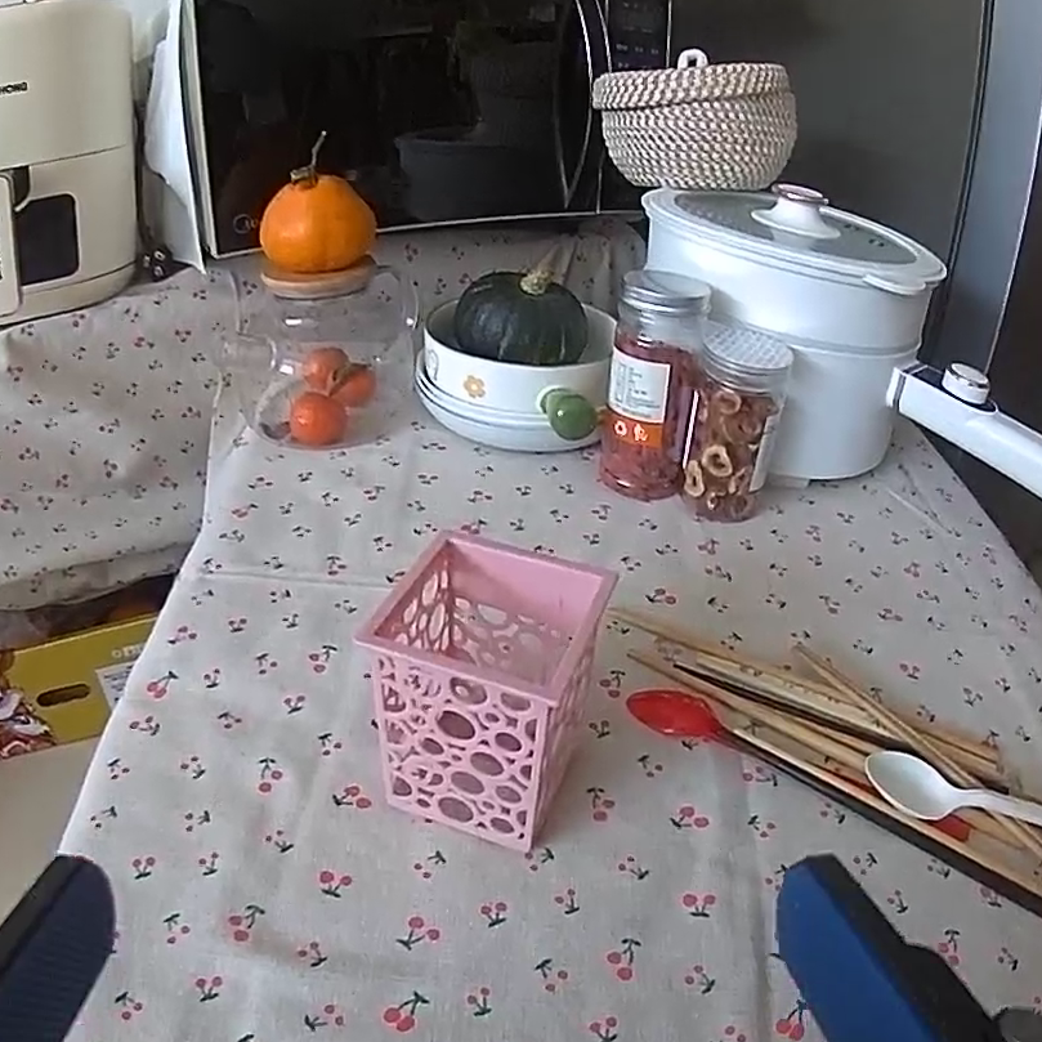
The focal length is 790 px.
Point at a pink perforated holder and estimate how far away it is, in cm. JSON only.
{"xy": [509, 728], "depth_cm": 27.8}
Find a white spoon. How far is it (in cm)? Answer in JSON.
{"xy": [902, 774], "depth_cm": 32.9}
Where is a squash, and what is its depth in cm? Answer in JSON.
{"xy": [316, 222], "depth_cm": 47.5}
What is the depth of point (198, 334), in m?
0.645
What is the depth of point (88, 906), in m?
0.097
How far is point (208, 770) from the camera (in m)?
0.358
